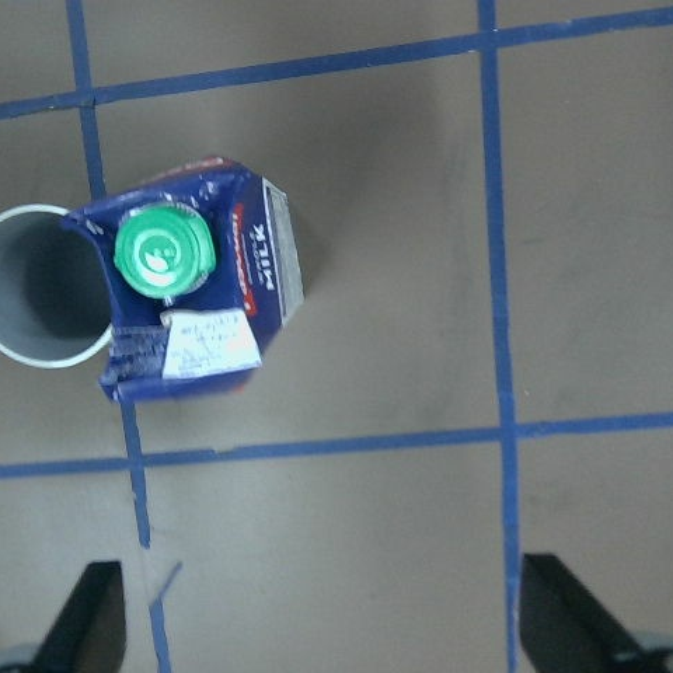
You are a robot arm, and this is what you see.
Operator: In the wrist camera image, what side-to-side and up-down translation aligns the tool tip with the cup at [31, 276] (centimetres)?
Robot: 15.3cm left, then 6.7cm up
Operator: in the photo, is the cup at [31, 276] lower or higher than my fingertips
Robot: higher
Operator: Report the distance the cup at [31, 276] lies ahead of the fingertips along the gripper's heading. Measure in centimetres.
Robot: 23.4cm
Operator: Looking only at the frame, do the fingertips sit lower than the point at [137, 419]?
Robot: yes
